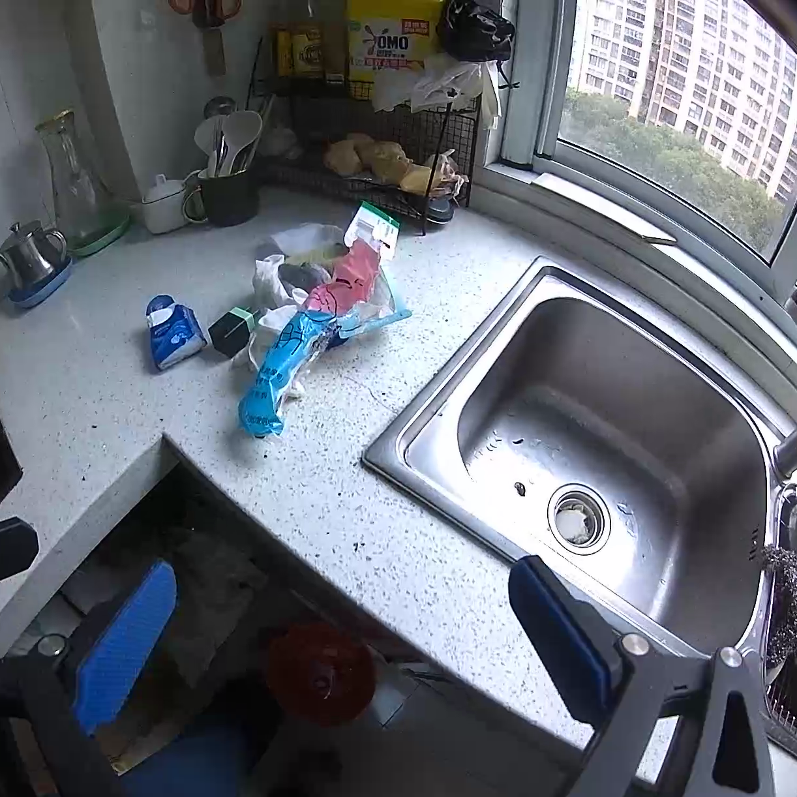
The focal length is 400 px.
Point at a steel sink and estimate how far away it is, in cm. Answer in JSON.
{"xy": [602, 425], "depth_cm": 51.9}
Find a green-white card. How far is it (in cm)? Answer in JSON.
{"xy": [372, 225], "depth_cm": 40.6}
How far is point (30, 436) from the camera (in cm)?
33.0
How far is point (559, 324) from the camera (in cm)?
45.5
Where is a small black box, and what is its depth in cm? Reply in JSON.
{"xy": [228, 331], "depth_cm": 34.9}
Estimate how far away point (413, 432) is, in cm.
31.5
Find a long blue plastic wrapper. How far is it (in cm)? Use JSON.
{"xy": [269, 378], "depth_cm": 28.4}
